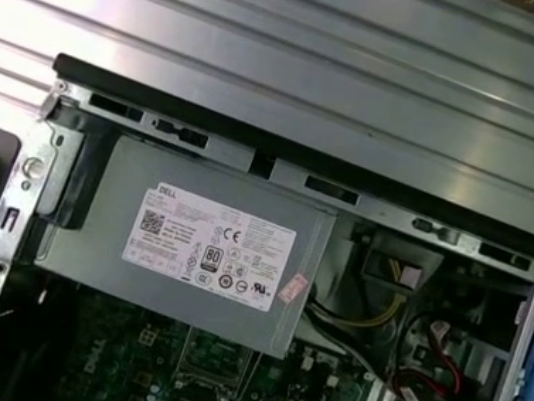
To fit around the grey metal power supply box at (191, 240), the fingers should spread 8 cm.
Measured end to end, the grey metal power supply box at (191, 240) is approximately 12 cm.
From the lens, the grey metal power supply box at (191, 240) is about 28 cm away.
